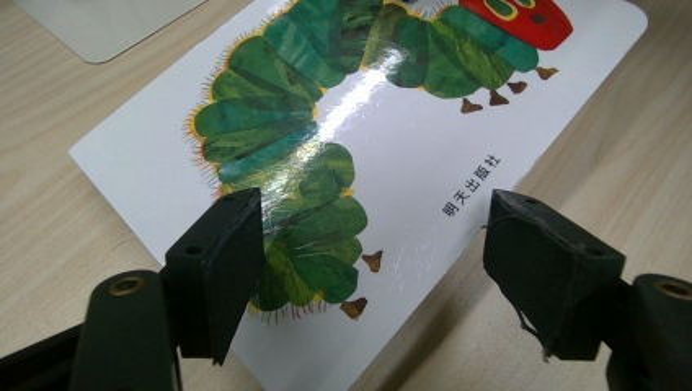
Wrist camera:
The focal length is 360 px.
Prompt: Locate the green caterpillar with one point.
Response: (301, 147)

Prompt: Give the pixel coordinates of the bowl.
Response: not visible

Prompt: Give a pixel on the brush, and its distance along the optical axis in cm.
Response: brush not found

Prompt: Which one is deeper in the image, pixel (46, 23) or pixel (284, 67)?
Response: pixel (46, 23)

